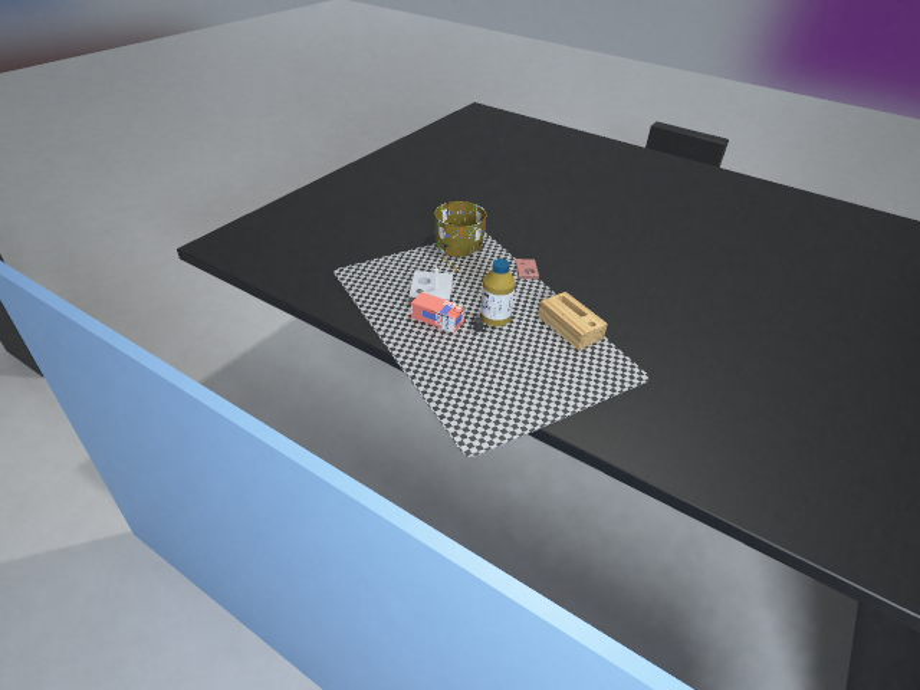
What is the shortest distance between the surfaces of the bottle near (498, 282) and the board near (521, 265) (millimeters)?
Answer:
111
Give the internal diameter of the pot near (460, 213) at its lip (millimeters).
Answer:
108
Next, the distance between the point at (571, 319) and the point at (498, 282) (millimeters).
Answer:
151
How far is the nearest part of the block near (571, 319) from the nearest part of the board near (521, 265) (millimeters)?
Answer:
99
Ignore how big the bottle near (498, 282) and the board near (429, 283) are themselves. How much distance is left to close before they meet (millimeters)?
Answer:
63
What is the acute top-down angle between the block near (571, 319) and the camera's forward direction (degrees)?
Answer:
36
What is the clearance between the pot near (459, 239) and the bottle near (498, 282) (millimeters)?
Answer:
182
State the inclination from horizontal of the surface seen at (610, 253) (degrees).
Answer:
0
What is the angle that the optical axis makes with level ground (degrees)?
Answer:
41
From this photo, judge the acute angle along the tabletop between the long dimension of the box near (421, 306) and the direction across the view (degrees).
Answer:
27
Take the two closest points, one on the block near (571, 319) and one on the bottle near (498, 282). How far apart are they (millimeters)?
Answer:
53
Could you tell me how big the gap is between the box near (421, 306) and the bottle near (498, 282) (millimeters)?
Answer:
33
